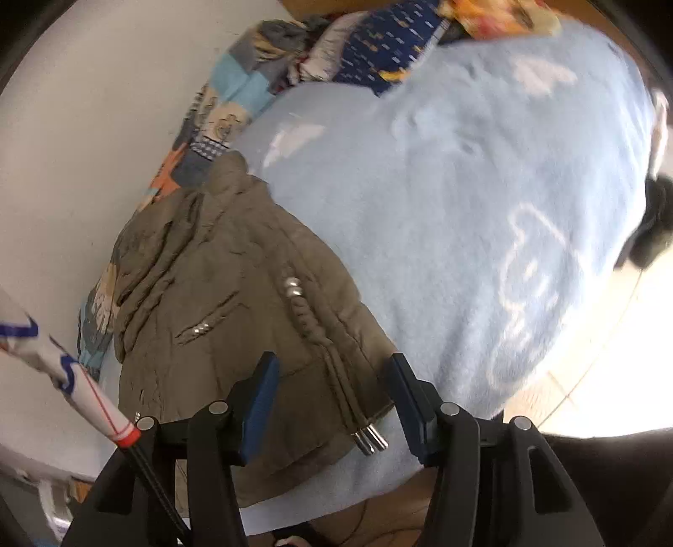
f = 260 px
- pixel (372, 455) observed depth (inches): 6
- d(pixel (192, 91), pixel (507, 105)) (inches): 48
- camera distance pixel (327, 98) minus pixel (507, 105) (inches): 10
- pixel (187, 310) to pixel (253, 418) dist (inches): 9
